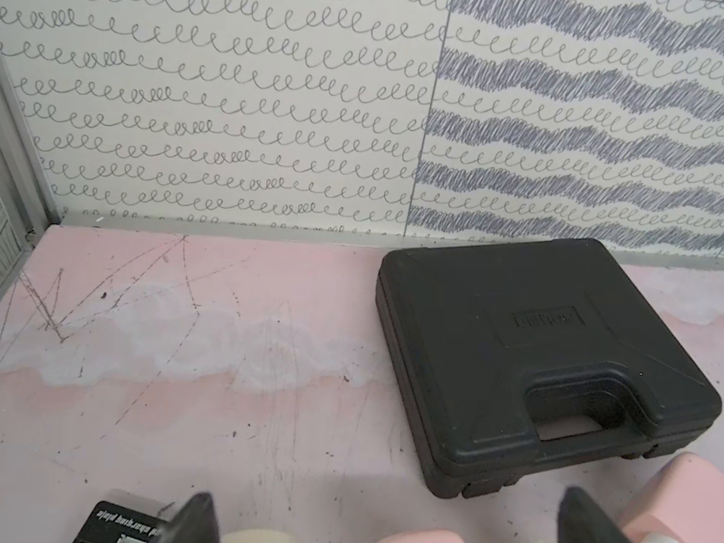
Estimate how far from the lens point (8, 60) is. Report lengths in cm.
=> 43.5cm
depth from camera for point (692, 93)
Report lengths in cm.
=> 45.5cm
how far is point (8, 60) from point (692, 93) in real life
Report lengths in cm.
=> 64.0cm
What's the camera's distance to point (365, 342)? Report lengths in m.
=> 0.440m
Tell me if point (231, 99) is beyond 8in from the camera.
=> yes
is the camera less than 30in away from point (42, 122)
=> yes
